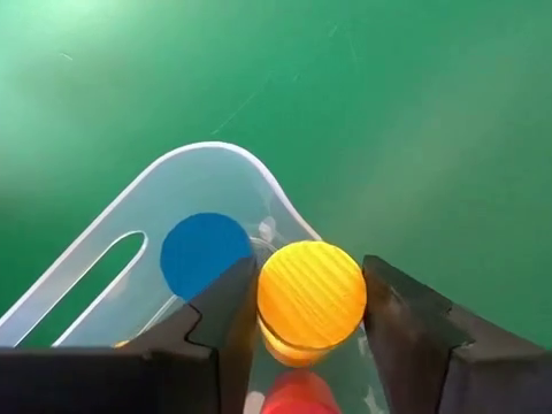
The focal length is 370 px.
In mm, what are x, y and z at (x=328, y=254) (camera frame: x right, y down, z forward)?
(14, 12, 96)

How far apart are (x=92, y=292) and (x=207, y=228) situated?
0.309 feet

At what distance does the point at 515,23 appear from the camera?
203mm

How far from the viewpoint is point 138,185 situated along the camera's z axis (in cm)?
11.0

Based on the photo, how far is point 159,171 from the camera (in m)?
0.111

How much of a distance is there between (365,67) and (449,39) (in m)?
0.050

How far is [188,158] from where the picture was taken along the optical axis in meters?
0.112

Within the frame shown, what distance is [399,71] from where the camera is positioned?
198 mm

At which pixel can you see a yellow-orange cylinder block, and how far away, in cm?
(311, 294), 9.1 cm

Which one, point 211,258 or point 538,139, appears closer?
point 211,258

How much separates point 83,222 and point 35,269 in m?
0.031

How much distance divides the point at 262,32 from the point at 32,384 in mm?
208

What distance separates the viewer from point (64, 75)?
0.206 meters

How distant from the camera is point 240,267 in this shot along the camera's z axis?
0.315ft

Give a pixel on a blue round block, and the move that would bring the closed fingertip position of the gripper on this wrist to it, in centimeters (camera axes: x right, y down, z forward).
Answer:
(204, 253), offset (-3.2, -0.6, 0.3)

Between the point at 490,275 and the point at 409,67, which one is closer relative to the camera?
the point at 490,275

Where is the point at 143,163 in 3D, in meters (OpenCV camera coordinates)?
(-0.068, -0.022, 0.190)

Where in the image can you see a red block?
(298, 396)

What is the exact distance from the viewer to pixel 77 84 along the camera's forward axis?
0.669ft

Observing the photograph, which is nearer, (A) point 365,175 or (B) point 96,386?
(B) point 96,386
